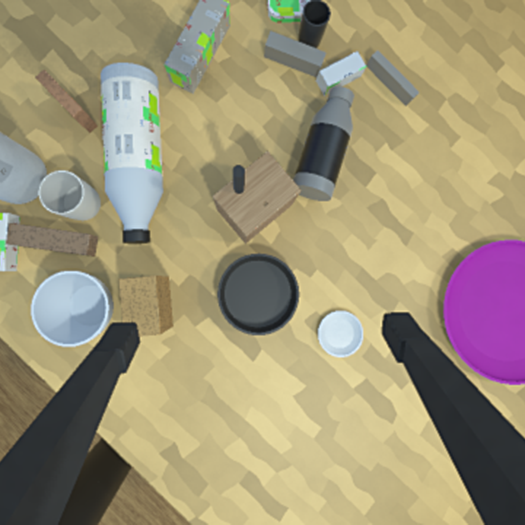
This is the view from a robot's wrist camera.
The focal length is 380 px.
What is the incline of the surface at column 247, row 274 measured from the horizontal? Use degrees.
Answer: 0
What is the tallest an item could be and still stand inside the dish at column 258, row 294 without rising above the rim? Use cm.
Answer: 2.0
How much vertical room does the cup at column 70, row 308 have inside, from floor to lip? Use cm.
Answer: 5.3
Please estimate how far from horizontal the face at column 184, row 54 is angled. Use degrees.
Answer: 0
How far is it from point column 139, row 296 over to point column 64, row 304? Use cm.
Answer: 11.9
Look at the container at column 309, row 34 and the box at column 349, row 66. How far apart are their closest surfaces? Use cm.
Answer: 3.6
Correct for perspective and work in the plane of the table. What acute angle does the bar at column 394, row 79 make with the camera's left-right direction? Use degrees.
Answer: 46
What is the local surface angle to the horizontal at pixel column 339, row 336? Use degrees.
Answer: 0
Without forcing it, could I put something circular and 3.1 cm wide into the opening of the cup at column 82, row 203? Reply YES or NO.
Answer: YES
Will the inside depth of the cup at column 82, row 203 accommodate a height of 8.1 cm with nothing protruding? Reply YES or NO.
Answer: NO
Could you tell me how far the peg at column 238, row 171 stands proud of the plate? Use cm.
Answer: 6.1
